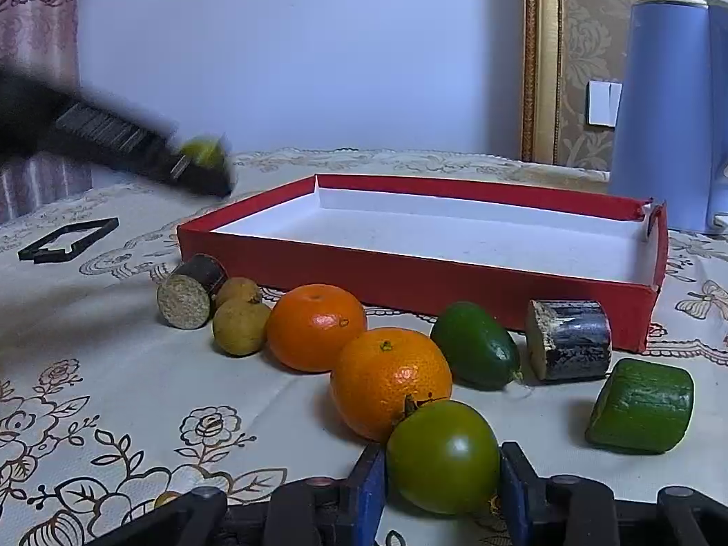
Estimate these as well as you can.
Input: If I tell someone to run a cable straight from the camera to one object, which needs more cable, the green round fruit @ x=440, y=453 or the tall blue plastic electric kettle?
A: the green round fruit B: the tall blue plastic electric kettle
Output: B: the tall blue plastic electric kettle
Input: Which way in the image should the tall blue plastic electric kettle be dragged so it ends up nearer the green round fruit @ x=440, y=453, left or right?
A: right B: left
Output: B: left
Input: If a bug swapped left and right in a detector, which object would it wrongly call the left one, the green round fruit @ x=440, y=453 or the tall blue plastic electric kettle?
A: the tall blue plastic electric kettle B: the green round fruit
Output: A: the tall blue plastic electric kettle
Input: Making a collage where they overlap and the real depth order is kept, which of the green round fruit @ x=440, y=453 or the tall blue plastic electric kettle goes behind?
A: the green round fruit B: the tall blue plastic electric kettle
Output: B: the tall blue plastic electric kettle
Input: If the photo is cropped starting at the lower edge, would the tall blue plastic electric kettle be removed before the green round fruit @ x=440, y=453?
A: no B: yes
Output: A: no
